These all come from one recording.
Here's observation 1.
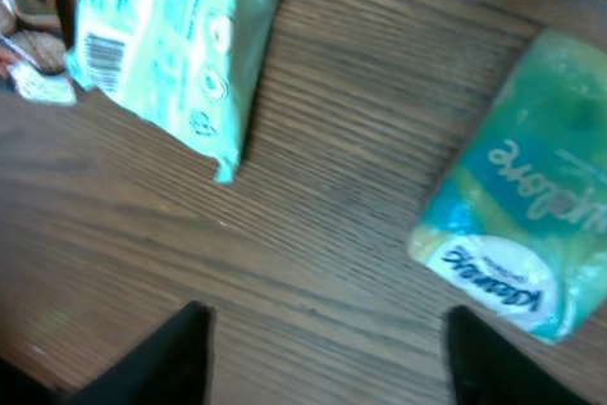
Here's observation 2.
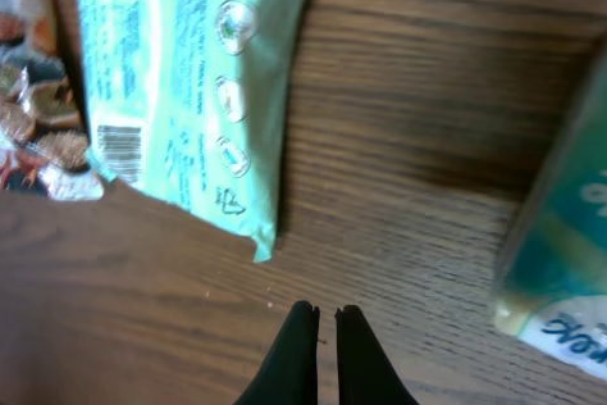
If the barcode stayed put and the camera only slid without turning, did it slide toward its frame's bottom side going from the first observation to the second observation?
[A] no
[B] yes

A

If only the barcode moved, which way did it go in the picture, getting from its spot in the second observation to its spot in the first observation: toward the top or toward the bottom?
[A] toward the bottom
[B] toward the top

B

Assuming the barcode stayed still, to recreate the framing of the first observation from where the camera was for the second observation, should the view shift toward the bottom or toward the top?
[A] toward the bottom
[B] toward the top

A

